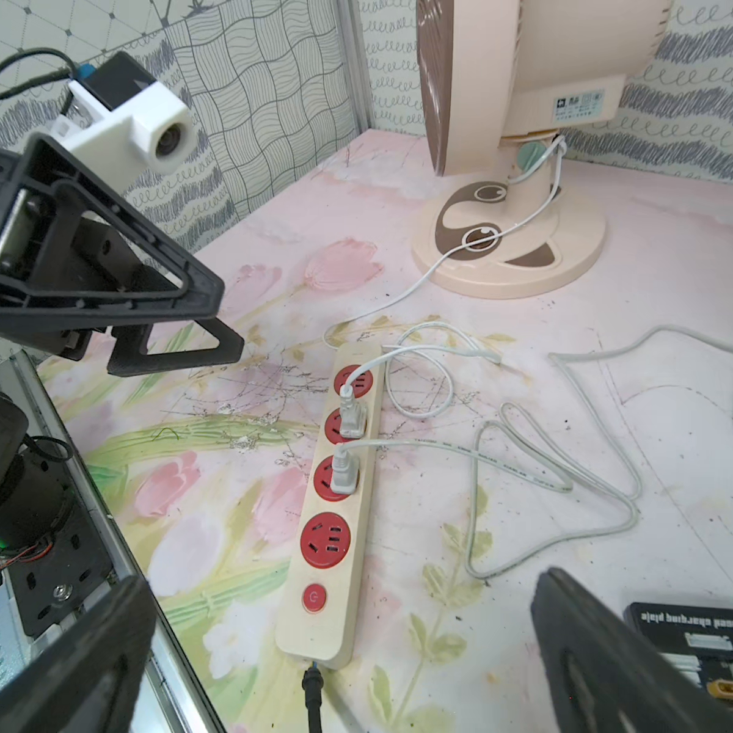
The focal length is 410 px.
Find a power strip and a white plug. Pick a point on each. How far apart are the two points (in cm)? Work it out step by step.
Power strip: pixel (321, 591), depth ≈ 27.3 cm
White plug: pixel (346, 464), depth ≈ 30.4 cm
Gap in the image plane ≈ 7.3 cm
Depth gap = 30.4 − 27.3 = 3.1 cm
Straight-line distance = √(gap in the image plane² + depth gap²) = √(7.3² + 3.1²) = 7.9 cm
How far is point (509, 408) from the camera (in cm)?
36.3
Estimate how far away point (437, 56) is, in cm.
32.5
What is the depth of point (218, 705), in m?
0.271
